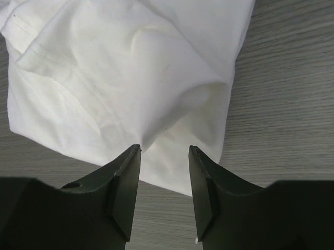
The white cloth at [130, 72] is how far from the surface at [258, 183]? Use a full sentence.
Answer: The distance from the surface at [258, 183] to the white cloth at [130, 72] is 14.1 cm.
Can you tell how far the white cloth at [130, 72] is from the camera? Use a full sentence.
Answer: From the lens, the white cloth at [130, 72] is about 15.5 cm away.
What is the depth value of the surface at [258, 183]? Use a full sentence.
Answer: In camera coordinates, the surface at [258, 183] has a depth of 17.4 cm.
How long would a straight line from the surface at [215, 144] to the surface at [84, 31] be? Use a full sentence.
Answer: The straight-line distance between the surface at [215, 144] and the surface at [84, 31] is 13.3 cm.
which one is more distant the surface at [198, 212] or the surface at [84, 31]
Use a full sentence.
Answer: Of the surface at [198, 212] and the surface at [84, 31], the one with the larger depth is the surface at [84, 31].
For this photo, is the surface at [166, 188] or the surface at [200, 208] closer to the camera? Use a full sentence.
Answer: Between the surface at [200, 208] and the surface at [166, 188], the nearer to the camera turns out to be the surface at [200, 208].
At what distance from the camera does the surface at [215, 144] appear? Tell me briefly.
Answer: The depth of the surface at [215, 144] is 17.1 cm.
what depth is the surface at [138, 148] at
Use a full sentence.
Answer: Judging by eye, the surface at [138, 148] is 13.7 cm from the camera.
